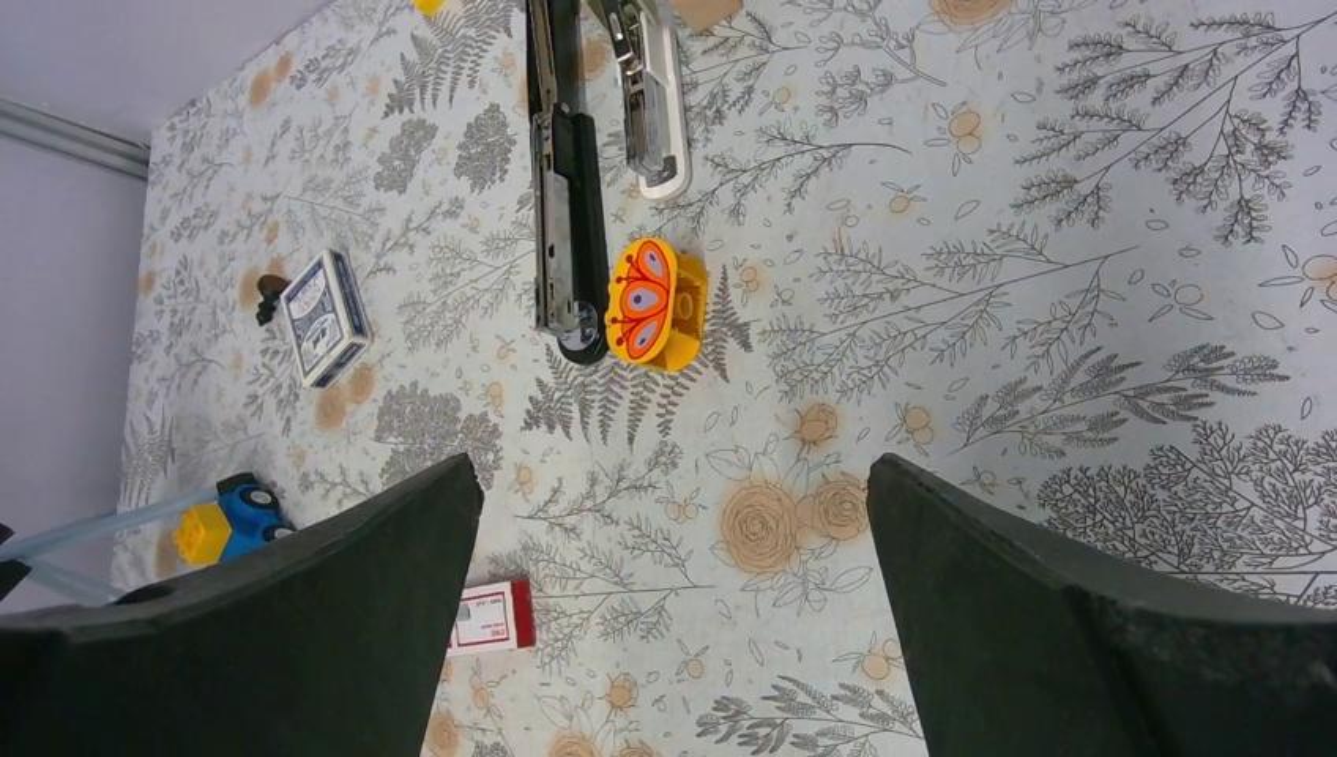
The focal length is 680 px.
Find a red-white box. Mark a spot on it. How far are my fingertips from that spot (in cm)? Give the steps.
Where the fingertips would meet: pixel (671, 470), depth ~ 14.9 cm
Red-white box: pixel (494, 619), depth ~ 38.5 cm
Forward = object depth - fingertip depth = 38.5 - 14.9 = 23.6 cm
Right of the fingertips ~ -10.1 cm
Down from the fingertips ~ 11.3 cm
Total distance = sqrt(forward**2 + right**2 + down**2) = sqrt(23.6**2 + (-10.1)**2 + 11.3**2) = 28.0 cm
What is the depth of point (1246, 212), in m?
0.241
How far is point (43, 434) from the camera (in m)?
0.700
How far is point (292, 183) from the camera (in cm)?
59.5
